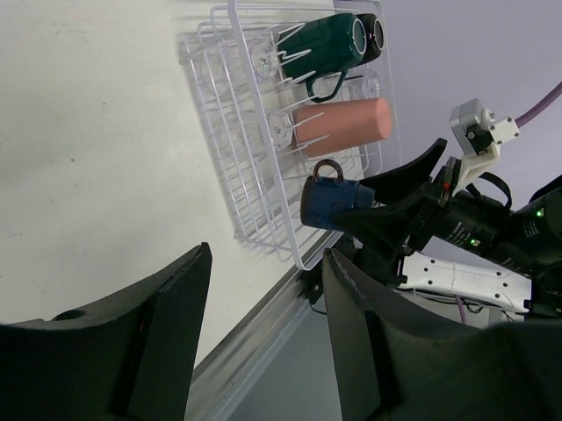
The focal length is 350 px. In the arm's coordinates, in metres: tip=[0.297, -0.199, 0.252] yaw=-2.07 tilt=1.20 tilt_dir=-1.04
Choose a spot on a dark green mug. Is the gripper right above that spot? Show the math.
Dark green mug: at (335, 39)
Going straight down, the gripper lands at: (50, 238)
Gap right in the picture ≈ 0.288 m
Gap up in the picture ≈ 0.269 m
Picture right, in the arm's axes = (cos(yaw), sin(yaw)) = (cos(-2.07), sin(-2.07)) = (-0.479, -0.878)
Picture up, in the arm's axes = (-sin(yaw), cos(yaw)) = (0.878, -0.479)
Move = gap right · picture right + gap up · picture up = 0.288 · (-0.479, -0.878) + 0.269 · (0.878, -0.479) = (0.098, -0.382) m
Target = tip + move = (0.297, -0.199) + (0.098, -0.382) = (0.395, -0.581) m
Length of the move = √(0.098² + (-0.382)²) = 0.394 m
Lined up (within 0.02 m)? 0.394 ≥ 0.02, so no
